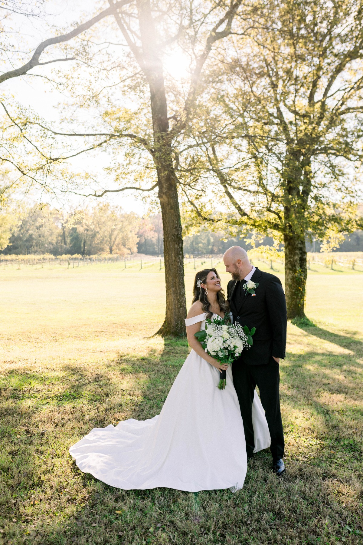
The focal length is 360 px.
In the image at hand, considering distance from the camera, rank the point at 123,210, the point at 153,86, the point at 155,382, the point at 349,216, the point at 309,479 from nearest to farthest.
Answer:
1. the point at 309,479
2. the point at 155,382
3. the point at 153,86
4. the point at 349,216
5. the point at 123,210

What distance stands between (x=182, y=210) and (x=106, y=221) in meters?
50.1

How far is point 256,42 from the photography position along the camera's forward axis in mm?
12641

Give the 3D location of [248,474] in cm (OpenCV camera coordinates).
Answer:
(75, 227, 406)

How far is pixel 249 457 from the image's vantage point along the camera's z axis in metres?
4.45

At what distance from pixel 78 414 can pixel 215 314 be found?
2911 millimetres

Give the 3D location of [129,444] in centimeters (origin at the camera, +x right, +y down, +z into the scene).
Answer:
(-67, 220, 461)

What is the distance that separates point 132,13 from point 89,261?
63.0m

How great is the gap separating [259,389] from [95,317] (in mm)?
15195

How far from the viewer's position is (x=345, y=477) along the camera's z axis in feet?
13.1

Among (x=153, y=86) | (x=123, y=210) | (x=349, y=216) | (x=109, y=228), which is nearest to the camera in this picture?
(x=153, y=86)

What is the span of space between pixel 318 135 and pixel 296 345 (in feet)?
23.4

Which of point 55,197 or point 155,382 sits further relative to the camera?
point 55,197

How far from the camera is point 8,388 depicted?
263 inches

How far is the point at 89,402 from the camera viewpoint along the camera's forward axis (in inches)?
240

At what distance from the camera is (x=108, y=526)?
3.26 m

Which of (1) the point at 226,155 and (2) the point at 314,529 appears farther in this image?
(1) the point at 226,155

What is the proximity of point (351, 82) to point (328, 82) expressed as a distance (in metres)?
0.91

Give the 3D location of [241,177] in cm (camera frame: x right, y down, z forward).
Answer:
(223, -351, 1330)

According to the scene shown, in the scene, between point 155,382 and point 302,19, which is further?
point 302,19

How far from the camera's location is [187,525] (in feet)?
10.7

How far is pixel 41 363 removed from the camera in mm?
8547

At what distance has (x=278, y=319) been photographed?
13.2 ft
